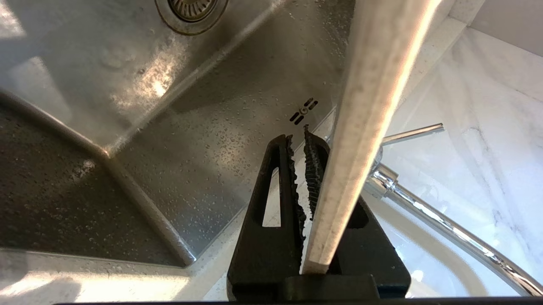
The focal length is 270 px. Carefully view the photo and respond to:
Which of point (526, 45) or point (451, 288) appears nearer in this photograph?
point (451, 288)

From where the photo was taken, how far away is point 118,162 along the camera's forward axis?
15.04 inches

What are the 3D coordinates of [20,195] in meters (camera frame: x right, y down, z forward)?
(-0.161, 0.028, 0.174)

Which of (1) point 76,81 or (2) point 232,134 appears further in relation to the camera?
(2) point 232,134

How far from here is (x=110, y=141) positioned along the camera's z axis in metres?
0.376

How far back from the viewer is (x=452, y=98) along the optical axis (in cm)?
49.0

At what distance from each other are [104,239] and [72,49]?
0.665 ft

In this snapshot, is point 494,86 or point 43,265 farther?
point 494,86

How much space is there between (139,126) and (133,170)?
66 mm

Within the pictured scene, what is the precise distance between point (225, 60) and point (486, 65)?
492mm

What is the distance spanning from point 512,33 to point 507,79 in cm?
10.0

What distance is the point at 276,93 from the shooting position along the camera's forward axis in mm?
408

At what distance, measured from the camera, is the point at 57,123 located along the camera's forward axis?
309mm

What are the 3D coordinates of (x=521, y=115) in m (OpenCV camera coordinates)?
(0.432, -0.063, 0.465)

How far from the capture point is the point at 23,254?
5.27 inches

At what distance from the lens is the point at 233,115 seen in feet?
1.310

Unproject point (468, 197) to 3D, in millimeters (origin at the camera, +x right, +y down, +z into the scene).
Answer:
(305, 70, 416)

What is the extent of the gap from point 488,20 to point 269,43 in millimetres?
447

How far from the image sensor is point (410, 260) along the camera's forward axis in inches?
15.21

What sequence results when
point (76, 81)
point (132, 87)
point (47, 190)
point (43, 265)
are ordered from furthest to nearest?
point (132, 87)
point (76, 81)
point (47, 190)
point (43, 265)

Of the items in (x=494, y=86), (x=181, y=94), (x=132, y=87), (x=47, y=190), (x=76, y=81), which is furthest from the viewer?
(x=494, y=86)

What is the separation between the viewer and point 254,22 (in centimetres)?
44.8

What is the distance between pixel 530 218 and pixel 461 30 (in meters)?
0.376
